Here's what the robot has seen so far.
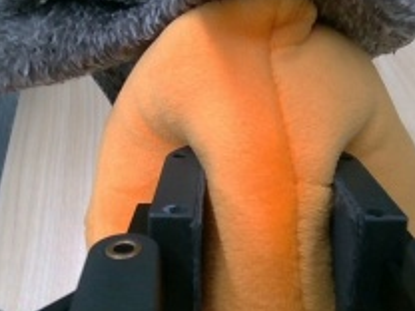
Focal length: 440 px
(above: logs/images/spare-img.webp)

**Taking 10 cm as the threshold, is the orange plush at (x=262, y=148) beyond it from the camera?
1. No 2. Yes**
1.

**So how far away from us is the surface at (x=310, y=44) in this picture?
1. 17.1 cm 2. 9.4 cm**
2.

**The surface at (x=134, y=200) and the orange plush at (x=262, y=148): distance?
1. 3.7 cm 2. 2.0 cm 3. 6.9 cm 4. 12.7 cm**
1.

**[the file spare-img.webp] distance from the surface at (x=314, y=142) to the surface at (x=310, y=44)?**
2.3 cm.

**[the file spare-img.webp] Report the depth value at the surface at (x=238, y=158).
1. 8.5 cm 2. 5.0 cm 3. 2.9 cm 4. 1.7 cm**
1.

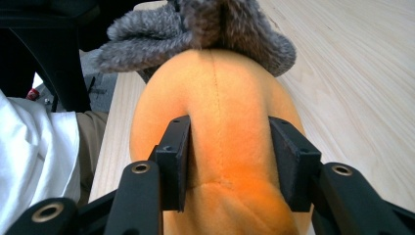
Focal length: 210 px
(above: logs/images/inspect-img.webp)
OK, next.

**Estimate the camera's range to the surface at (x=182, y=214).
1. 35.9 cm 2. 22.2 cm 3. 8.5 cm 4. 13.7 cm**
3.

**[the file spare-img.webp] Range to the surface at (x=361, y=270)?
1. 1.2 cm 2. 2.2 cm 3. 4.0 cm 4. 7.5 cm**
4.

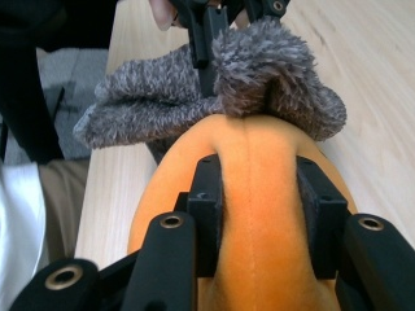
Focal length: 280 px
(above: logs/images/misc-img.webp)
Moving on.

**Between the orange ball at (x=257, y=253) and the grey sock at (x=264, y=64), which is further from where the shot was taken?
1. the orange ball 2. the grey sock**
2.

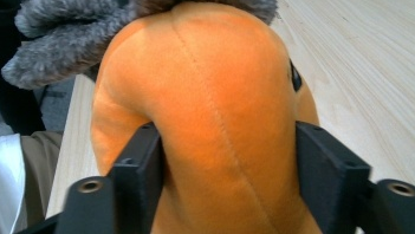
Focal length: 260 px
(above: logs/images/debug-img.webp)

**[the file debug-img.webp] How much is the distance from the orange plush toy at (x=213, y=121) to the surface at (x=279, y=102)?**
2.4 cm.

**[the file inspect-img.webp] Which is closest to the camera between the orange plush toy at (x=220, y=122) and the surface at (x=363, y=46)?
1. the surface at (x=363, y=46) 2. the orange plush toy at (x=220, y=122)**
2.

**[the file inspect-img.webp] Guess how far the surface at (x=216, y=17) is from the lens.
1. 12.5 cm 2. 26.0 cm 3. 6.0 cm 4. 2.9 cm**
1.

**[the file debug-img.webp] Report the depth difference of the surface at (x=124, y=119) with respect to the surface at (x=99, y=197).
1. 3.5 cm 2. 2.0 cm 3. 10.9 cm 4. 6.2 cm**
1.

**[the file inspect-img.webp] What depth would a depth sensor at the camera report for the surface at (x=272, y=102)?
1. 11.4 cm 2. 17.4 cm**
1.

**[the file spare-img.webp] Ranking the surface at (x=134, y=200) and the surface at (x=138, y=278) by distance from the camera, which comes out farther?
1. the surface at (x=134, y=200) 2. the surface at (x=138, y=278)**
1.

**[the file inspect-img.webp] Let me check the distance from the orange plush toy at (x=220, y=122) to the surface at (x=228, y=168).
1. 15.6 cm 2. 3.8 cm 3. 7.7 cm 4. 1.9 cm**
4.

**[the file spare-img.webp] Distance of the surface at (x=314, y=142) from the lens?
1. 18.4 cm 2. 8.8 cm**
2.

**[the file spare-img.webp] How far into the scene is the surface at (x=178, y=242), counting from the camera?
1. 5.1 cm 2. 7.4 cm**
2.

